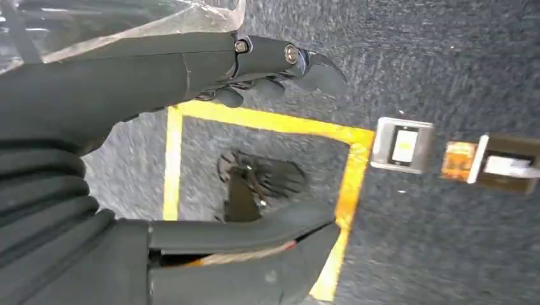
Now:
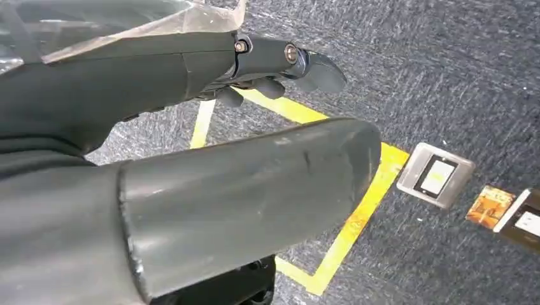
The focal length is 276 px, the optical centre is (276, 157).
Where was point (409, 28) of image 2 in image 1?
[341, 20]
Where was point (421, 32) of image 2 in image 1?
[352, 20]
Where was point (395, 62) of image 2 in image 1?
[338, 51]
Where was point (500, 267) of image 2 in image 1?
[487, 216]
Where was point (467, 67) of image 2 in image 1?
[400, 40]
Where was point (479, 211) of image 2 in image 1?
[451, 167]
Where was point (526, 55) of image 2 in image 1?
[444, 20]
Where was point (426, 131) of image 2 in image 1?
[382, 106]
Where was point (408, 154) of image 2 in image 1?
[373, 132]
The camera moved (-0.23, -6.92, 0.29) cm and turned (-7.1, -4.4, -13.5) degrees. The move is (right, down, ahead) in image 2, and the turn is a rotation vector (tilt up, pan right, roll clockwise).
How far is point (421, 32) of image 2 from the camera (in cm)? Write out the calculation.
Same point in image 1: (352, 20)
Lens distortion: small
With the camera's turn undone = (352, 20) rotated by (7.1, 4.4, 13.5) degrees = (419, -3)
Parallax in y = -3 - 32 = -35 px
Pixels from centre = -3 - 157 = -160 px
Depth = (focal length * move down - pixels from centre * move ahead) / parallax = (276 * (-6.92) - (-160) * 0.29) / (-35) = (-1909.92 - (-46.4)) / (-35) = -1863.52 / (-35) = 53.2 cm
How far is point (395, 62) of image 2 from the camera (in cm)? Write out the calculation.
Same point in image 1: (338, 51)
Lens distortion: small
With the camera's turn undone = (338, 51) rotated by (7.1, 4.4, 13.5) degrees = (394, 29)
Parallax in y = 29 - 62 = -33 px
Pixels from centre = 29 - 157 = -128 px
Depth = (focal length * move down - pixels from centre * move ahead) / parallax = (276 * (-6.92) - (-128) * 0.29) / (-33) = (-1909.92 - (-37.12)) / (-33) = -1872.8 / (-33) = 56.8 cm
